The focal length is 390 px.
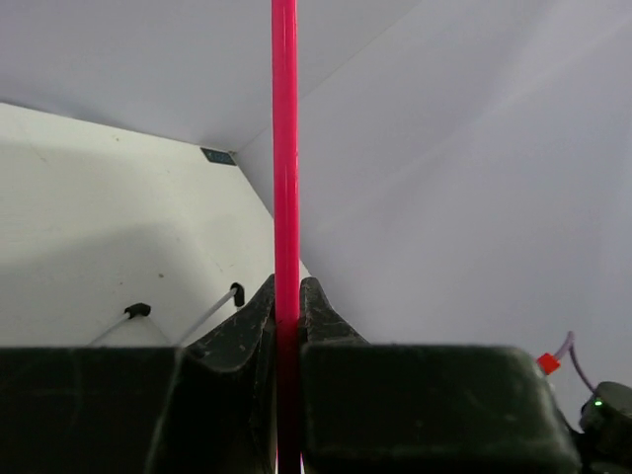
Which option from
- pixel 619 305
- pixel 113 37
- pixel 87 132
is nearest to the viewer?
pixel 113 37

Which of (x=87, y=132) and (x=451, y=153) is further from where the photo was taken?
(x=451, y=153)

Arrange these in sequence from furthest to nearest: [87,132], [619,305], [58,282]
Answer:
[619,305] → [87,132] → [58,282]

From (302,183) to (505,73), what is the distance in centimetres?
42.9

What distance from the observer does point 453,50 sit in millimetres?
713

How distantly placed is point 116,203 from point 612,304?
0.813 m

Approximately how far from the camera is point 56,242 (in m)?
0.340

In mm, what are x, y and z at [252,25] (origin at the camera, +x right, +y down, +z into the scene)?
(-75, -285, 508)

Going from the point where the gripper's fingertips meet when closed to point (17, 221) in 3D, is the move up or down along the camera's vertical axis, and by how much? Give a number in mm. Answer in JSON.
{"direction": "up", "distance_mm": 33}

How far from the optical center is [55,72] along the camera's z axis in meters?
0.398

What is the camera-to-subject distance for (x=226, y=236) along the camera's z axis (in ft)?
1.963

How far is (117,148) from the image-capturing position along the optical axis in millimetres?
495

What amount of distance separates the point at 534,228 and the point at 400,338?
33.1 cm

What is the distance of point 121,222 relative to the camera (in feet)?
1.393

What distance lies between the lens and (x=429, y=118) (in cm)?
73.9

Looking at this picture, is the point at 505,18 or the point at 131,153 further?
the point at 505,18

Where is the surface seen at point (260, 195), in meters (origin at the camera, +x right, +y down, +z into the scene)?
(-0.106, -0.100, 0.852)

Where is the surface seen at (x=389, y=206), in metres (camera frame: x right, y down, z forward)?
(0.162, -0.068, 0.777)

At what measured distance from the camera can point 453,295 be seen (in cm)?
76.1

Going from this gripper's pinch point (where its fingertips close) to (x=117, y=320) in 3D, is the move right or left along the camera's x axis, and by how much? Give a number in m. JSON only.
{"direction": "left", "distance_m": 0.166}

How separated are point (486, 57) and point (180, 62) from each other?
54.0 centimetres

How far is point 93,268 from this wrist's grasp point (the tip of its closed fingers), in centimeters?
28.4

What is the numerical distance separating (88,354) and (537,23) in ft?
2.803

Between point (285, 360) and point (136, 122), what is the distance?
551mm

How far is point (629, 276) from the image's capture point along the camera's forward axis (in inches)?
26.35

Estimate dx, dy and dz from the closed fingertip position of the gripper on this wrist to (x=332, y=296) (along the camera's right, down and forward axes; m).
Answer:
(0.055, 0.101, 0.668)

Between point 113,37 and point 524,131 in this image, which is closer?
point 113,37
